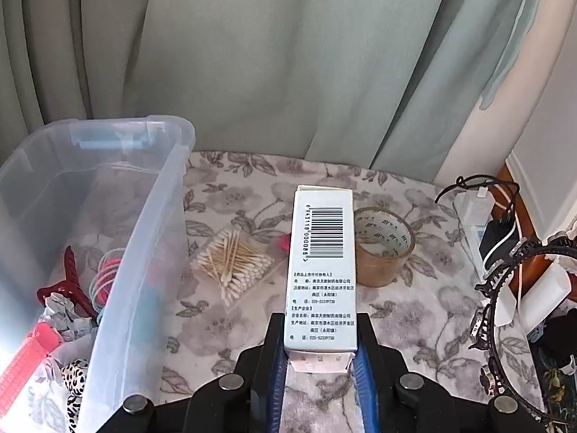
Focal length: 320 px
What's the minimum gripper opening that fits around the white barcoded medicine box at 322,314? In centimeters, please. Digits only. -> 2.4
Give the true size of the white barcoded medicine box at 322,314 along its longest axis. In centimeters, please. Digits only. -> 7.4
Quick one: depth of the white barcoded medicine box at 322,314? In centimeters, please. Digits only. -> 10.4
